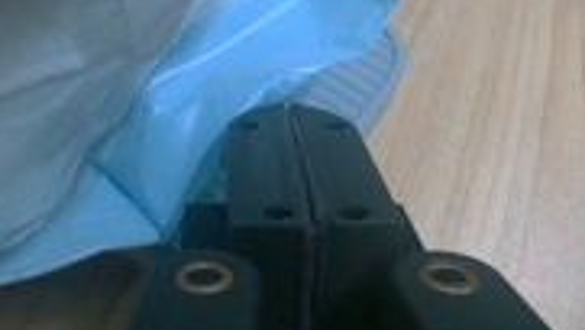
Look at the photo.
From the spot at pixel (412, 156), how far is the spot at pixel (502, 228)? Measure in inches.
1.0 in
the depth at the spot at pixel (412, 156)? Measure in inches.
6.5 in
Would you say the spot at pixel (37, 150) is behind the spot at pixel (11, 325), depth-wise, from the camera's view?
No
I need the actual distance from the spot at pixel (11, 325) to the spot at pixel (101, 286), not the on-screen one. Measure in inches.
0.7 in
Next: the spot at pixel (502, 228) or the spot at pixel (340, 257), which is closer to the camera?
The spot at pixel (340, 257)
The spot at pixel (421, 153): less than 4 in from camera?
No
